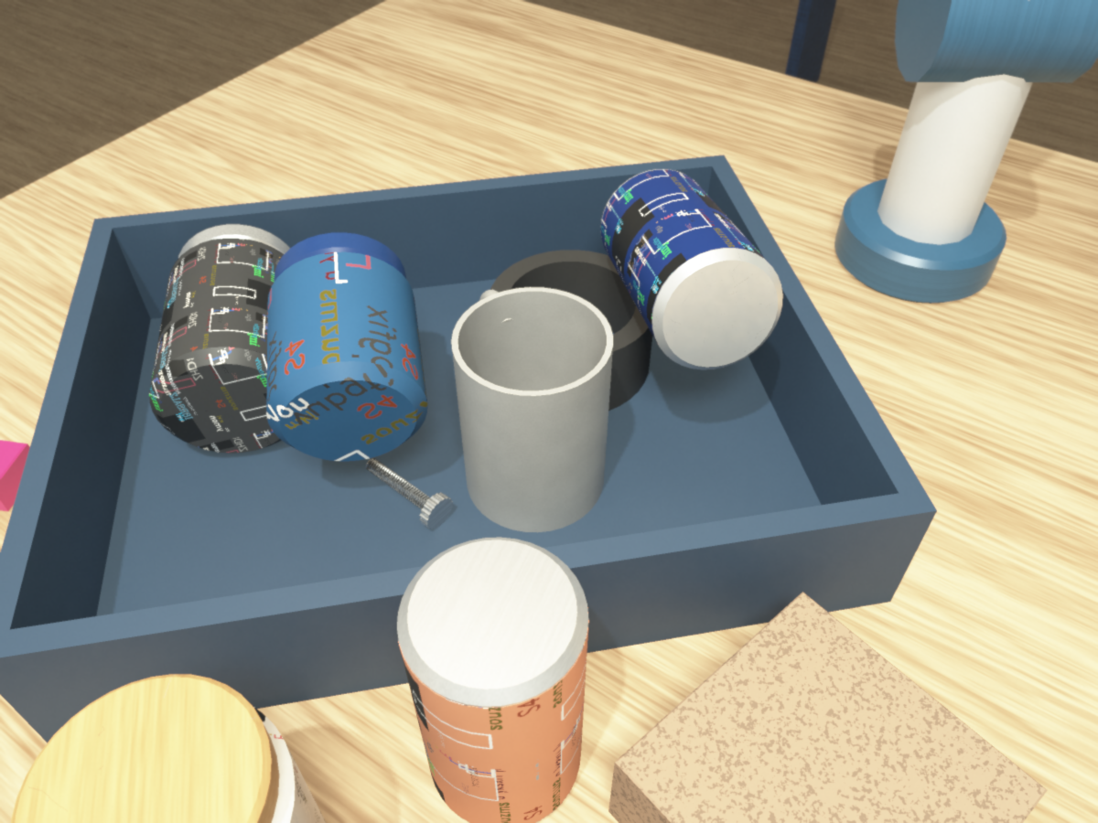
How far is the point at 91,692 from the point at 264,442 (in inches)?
6.50

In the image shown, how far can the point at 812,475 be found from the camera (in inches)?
19.49

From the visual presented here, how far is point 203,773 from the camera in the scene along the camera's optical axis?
0.26 meters

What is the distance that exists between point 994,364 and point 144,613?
1.644 feet

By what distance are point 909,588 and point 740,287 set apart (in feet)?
0.58

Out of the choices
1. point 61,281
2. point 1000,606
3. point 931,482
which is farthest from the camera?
point 61,281

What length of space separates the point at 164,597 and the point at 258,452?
99 mm

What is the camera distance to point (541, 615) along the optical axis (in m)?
0.31

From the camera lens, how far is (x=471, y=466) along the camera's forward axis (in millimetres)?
464

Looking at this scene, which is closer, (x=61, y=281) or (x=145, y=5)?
(x=61, y=281)

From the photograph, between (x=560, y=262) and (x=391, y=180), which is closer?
(x=560, y=262)

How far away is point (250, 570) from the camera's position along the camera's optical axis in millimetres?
460

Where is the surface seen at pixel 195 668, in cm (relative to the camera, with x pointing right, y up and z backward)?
(-14.8, -10.8, -37.8)

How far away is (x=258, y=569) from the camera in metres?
0.46

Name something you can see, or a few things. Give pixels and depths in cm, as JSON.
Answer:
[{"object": "jar", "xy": [217, 341], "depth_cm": 46.1}, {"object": "bolt", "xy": [429, 507], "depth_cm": 46.5}]

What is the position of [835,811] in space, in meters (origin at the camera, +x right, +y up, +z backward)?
(0.105, -0.146, -0.329)

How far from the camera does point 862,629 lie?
44.0cm

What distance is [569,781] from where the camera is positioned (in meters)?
0.37
